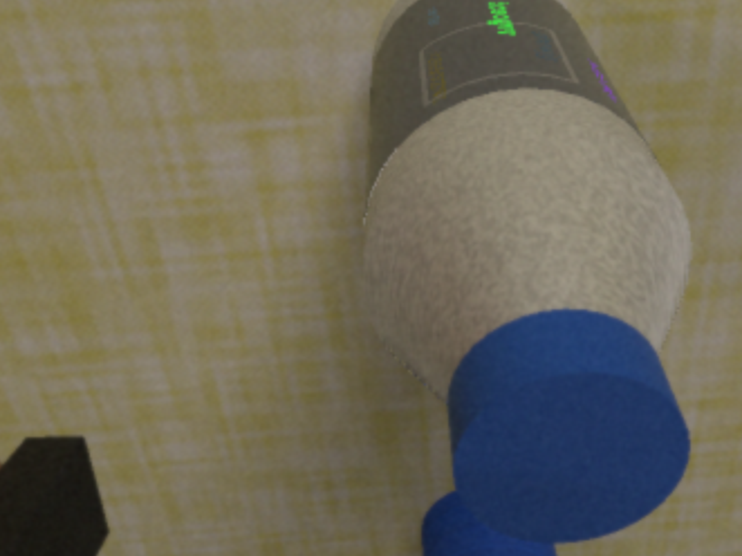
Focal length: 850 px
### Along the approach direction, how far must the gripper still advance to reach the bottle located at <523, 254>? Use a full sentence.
The axial distance from the jaws to the bottle located at <523, 254> is 2.7 centimetres.

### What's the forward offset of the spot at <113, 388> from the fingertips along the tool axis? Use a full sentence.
The along-axis distance from the fingertips to the spot at <113, 388> works out to 15.8 centimetres.

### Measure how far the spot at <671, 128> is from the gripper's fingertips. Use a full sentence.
Distance from the claw tips to the spot at <671, 128> is estimated at 16.3 centimetres.

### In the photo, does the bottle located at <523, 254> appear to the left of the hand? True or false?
False

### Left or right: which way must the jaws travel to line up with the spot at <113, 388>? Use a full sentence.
Relative to the gripper, the spot at <113, 388> is on the left.

